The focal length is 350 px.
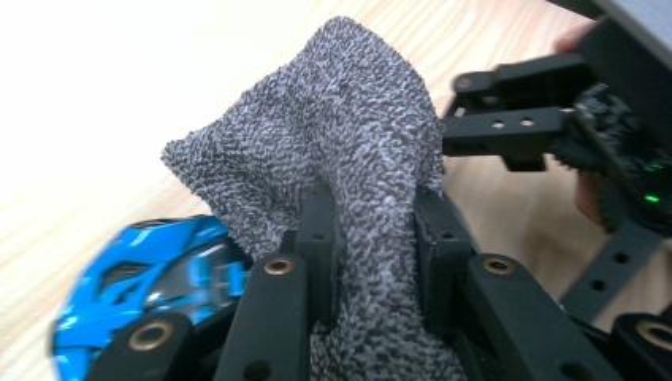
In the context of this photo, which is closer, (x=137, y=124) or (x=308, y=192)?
(x=308, y=192)

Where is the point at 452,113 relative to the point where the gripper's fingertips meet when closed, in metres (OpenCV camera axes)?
(0.043, -0.042, 0.041)

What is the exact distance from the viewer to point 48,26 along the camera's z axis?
214 millimetres

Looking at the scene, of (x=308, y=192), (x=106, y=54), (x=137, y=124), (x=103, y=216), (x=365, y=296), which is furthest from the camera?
(x=106, y=54)

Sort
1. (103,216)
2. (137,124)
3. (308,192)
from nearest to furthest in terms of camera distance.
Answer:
(308,192)
(103,216)
(137,124)

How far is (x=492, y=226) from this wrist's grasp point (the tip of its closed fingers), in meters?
0.099

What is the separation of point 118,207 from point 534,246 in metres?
0.206

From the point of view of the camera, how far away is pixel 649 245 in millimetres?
100

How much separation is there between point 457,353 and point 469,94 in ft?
0.358

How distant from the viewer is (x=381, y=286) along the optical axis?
0.237ft

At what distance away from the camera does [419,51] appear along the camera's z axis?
0.821ft

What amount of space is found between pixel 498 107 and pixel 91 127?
200 millimetres

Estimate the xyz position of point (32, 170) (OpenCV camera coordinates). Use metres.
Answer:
(-0.144, -0.010, 0.162)

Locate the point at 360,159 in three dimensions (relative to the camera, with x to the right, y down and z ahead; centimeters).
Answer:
(0.6, -0.7, 8.2)

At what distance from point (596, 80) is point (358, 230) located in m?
0.112

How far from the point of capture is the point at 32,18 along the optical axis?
0.216 meters

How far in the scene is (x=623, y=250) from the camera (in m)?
0.102

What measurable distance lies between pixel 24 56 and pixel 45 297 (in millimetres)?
151

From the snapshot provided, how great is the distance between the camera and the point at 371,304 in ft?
0.234

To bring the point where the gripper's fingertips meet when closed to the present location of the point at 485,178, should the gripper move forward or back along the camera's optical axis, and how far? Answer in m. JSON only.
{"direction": "forward", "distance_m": 0.083}

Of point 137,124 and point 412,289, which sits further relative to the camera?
point 137,124

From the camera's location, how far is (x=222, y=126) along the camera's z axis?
0.115 metres

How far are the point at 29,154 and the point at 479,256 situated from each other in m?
0.205

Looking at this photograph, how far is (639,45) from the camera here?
96mm

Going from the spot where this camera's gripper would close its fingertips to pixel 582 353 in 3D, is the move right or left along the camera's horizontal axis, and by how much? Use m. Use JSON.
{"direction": "right", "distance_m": 0.024}

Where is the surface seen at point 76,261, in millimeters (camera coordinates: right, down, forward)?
(-109, 29, 143)

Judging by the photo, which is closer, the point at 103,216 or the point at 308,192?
the point at 308,192
